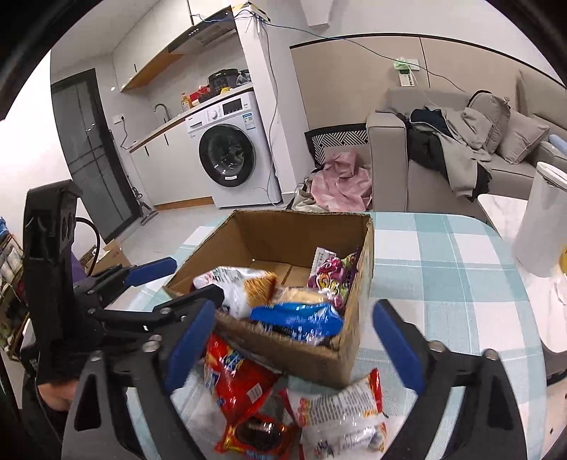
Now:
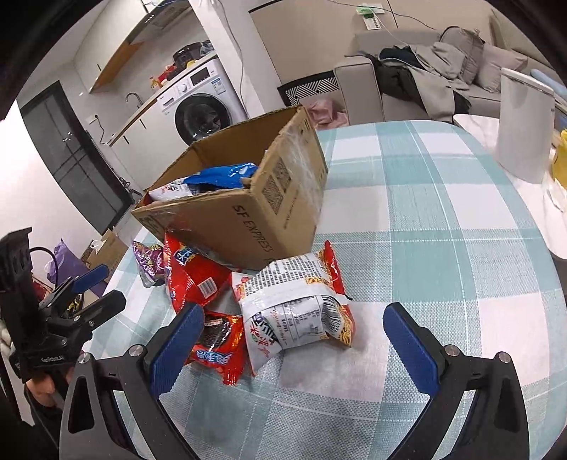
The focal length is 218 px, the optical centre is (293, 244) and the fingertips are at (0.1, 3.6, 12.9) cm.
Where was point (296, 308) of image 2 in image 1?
[354, 437]
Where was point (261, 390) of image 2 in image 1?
out of view
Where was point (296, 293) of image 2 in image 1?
[356, 426]
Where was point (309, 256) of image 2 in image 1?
[362, 385]
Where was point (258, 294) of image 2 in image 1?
[324, 425]
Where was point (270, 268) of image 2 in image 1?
[334, 402]
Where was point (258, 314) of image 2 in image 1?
[324, 442]
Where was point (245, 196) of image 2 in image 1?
[333, 359]
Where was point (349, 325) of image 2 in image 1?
[385, 438]
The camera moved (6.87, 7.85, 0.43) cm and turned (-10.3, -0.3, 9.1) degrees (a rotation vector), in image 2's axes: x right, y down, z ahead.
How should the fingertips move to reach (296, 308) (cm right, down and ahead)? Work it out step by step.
In image 1: (354, 437)
Lens distortion: too large to triangulate
Depth by eye ≈ 13.4 cm
Right of the camera ≈ 0.2 cm
Down from the camera ≈ 4.1 cm
Offset = (right, down, depth) − fingertips = (0.2, 4.1, 13.4) − (0.1, 3.6, 12.9) = (0.1, 0.5, 0.5) cm
Between the fingers? yes
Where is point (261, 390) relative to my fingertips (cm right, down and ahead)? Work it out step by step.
In image 1: out of view, so can't triangulate
Depth by eye ≈ 15.1 cm
Right of the camera ≈ -2.7 cm
Down from the camera ≈ 12.2 cm
Offset = (right, down, depth) − fingertips = (-2.7, 12.2, 15.1) − (0.1, 3.6, 12.9) = (-2.8, 8.6, 2.2) cm
Between the fingers? no
